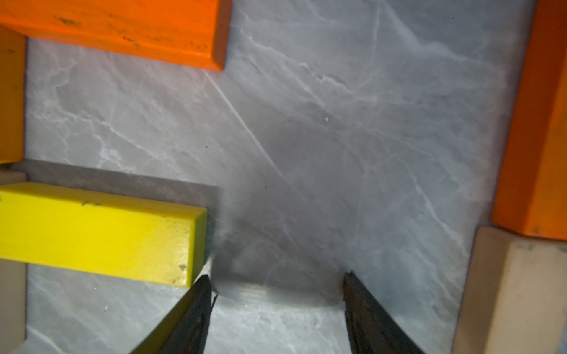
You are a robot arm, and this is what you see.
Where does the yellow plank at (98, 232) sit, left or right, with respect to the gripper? Left.
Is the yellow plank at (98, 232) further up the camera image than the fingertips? Yes.
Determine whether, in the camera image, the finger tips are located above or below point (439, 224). Below.
